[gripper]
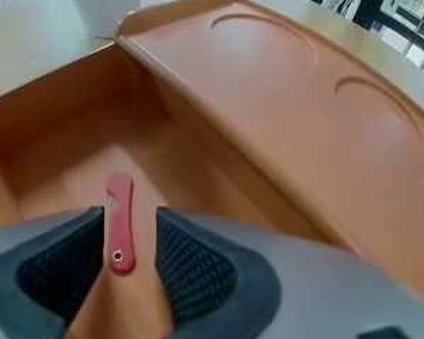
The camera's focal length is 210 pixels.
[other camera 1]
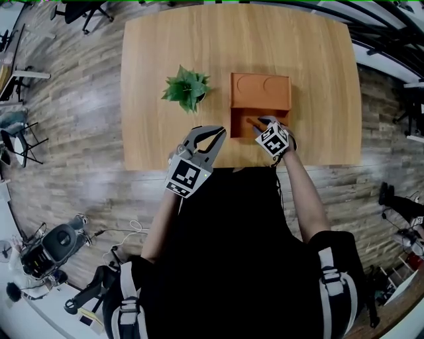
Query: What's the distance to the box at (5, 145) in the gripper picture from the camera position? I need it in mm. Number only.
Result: 113
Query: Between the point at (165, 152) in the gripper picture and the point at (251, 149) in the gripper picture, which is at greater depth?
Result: point at (165, 152) in the gripper picture
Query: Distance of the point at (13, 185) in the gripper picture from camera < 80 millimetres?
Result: No.
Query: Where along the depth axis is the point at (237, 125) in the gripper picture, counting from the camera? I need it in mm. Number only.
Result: 114
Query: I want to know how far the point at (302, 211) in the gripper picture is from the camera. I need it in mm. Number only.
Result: 109
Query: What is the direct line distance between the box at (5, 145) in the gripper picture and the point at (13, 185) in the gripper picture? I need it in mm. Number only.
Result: 33
